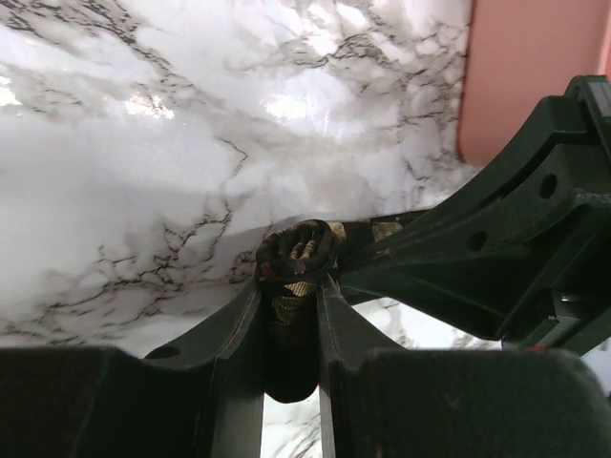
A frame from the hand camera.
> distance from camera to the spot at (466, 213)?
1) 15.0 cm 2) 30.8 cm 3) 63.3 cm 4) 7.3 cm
1) 15.0 cm
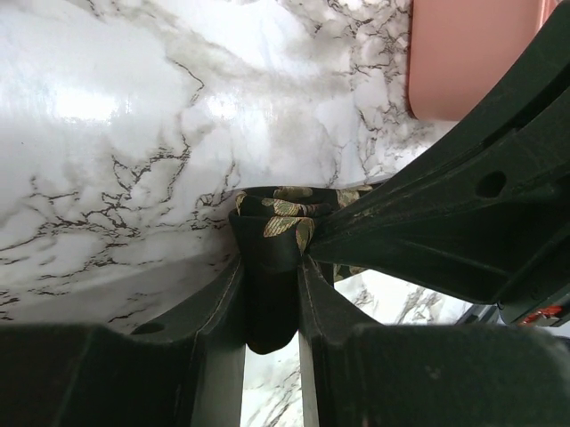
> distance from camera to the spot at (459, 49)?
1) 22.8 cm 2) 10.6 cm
1) 22.8 cm
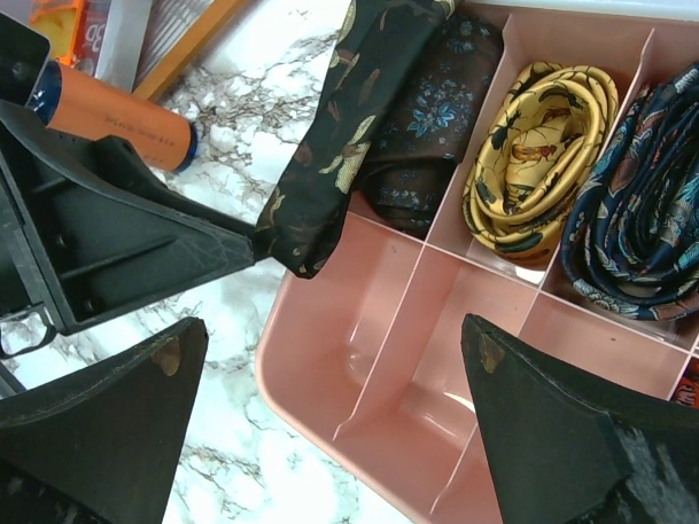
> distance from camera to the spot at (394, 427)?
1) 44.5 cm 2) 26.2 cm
2) 26.2 cm
